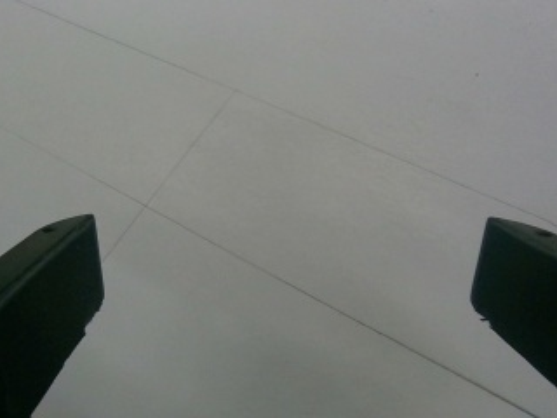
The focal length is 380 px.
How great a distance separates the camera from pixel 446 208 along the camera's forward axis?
0.204m

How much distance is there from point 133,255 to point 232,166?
7.1 cm

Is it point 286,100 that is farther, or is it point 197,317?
point 286,100

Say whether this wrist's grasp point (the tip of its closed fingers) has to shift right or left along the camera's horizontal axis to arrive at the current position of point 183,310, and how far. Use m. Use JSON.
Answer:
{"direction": "left", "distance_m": 0.045}

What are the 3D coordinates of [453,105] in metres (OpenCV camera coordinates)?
(0.105, -0.063, 0.236)

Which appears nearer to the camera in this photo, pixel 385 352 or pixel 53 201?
pixel 385 352

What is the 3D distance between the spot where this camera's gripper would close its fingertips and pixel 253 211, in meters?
0.087

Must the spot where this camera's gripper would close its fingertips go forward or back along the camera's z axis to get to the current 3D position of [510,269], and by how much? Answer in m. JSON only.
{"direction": "back", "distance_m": 0.030}

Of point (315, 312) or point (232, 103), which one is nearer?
point (315, 312)

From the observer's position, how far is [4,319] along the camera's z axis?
0.057 metres

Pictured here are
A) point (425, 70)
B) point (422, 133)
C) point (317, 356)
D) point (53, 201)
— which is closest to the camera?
point (317, 356)

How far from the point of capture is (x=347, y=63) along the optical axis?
0.249 m

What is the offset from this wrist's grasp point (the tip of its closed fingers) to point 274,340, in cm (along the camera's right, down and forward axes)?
(-0.2, 5.3, 5.8)

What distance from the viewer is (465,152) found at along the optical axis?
22.1cm

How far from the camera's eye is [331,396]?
16.2cm

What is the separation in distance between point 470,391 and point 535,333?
108mm

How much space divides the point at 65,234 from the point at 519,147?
236 millimetres

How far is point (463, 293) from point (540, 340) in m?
0.115

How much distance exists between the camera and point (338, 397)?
162mm

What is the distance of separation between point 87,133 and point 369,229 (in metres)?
0.171

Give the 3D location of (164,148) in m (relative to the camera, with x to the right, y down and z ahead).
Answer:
(-0.066, -0.035, 0.214)

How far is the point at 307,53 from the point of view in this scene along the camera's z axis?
0.252 meters

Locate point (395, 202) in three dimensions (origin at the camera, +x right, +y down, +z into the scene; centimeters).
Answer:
(6.1, -0.3, 20.5)

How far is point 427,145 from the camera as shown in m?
0.222

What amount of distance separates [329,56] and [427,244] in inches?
5.40

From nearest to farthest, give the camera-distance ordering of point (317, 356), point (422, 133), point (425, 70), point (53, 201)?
point (317, 356) < point (53, 201) < point (422, 133) < point (425, 70)

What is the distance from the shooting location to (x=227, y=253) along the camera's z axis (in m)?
0.188
